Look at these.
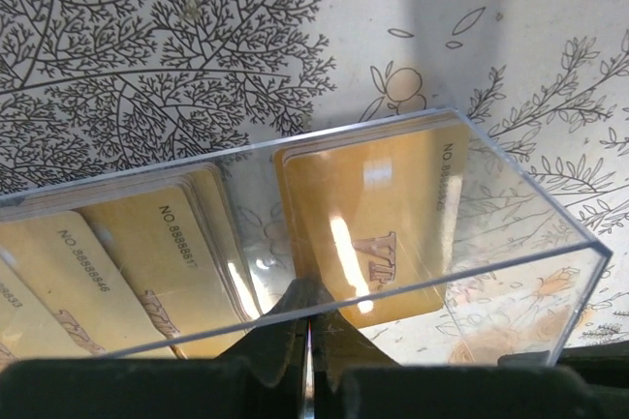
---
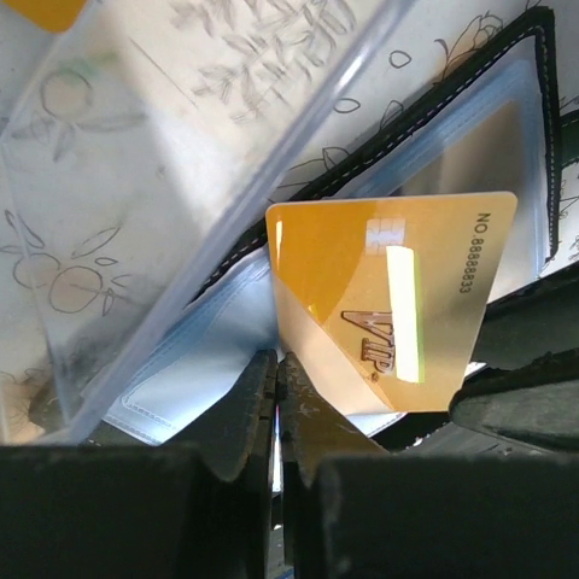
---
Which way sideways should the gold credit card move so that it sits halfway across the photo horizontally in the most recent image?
left

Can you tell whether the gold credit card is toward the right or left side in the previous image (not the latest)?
left

